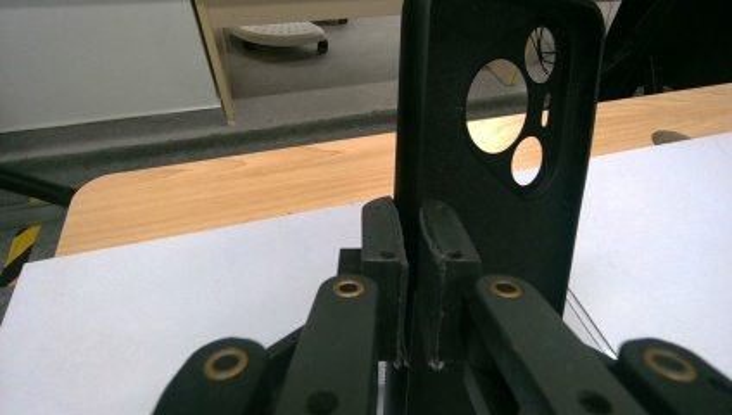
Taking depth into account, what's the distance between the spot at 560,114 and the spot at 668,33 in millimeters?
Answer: 1430
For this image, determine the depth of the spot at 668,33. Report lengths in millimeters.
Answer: 1177
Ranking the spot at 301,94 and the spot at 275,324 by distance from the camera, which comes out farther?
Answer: spot at 301,94
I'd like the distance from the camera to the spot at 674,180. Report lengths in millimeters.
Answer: 308
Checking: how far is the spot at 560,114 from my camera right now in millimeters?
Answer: 162
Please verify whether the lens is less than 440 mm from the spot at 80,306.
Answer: yep
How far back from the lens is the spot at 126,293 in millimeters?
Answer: 216
